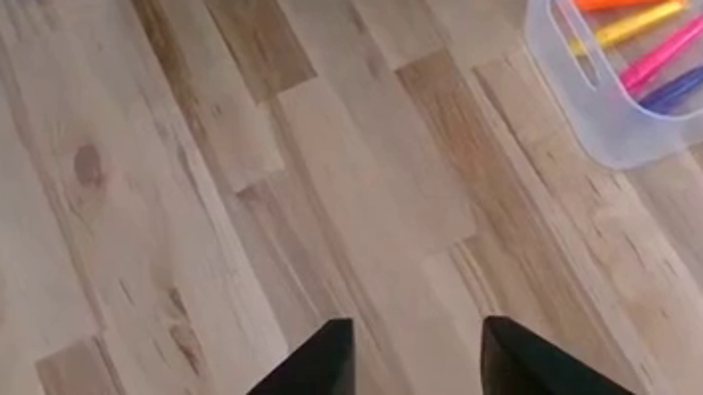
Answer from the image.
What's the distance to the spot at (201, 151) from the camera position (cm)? 40.3
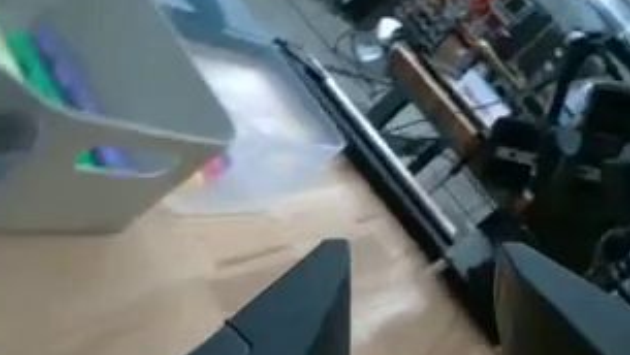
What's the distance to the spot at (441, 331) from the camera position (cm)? 61.1
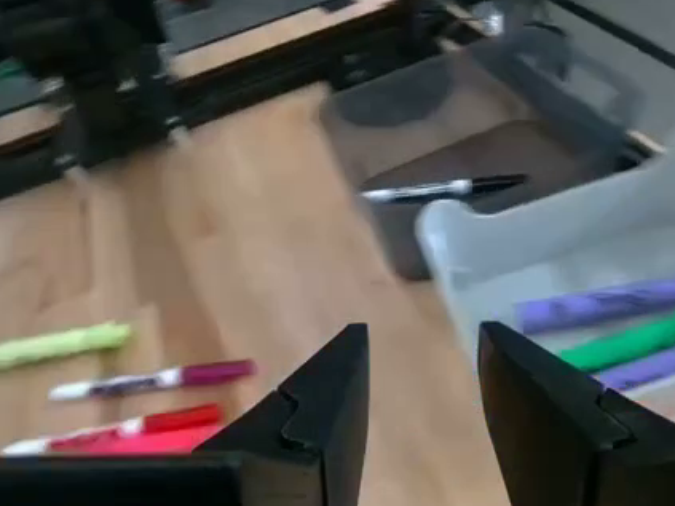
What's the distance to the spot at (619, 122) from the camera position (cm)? 33.6
